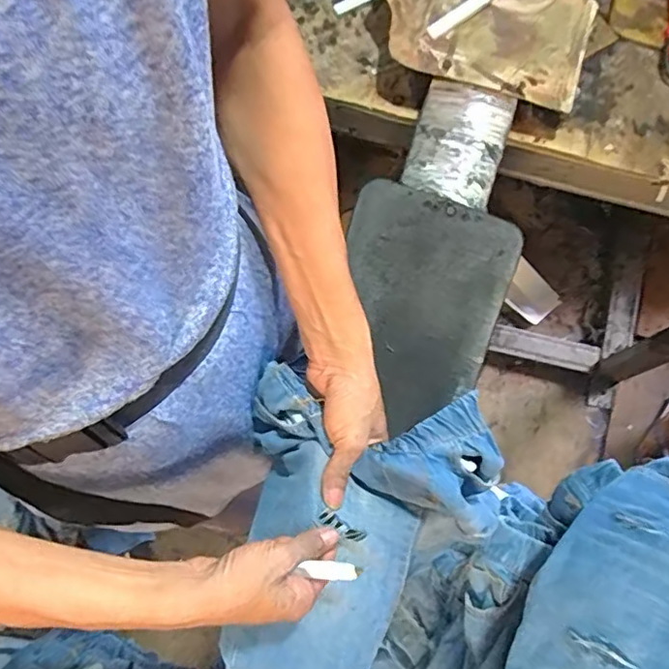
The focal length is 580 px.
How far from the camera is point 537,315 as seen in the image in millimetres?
1443

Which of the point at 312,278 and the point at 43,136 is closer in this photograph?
the point at 43,136

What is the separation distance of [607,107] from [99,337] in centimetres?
63.9

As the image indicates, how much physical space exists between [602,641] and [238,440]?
35.6 cm

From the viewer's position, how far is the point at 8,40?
0.669 feet

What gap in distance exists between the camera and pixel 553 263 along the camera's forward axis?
1.480 meters

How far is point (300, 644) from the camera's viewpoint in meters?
0.504

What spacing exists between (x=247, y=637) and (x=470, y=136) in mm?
542

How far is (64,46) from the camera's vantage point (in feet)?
0.714

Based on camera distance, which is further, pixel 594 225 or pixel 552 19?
pixel 594 225

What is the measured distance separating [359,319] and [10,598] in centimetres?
30.9

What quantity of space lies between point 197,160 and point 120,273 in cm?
6.9

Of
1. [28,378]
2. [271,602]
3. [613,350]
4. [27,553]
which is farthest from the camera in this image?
[613,350]

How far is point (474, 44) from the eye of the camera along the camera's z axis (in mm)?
654

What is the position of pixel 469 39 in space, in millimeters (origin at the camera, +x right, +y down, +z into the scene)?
(146, -316, 658)

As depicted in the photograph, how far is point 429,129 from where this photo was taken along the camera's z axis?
637 millimetres

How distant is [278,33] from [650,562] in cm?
50.7

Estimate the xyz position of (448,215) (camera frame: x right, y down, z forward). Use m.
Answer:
(0.118, -0.120, 0.610)

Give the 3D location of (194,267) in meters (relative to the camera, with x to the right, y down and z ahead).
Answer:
(-0.082, -0.038, 0.350)

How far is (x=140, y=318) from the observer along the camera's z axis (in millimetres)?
330

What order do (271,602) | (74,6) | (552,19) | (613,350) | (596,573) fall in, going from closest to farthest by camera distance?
1. (74,6)
2. (271,602)
3. (596,573)
4. (552,19)
5. (613,350)

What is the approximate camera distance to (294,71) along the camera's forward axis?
0.412 metres

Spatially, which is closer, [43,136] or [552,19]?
[43,136]
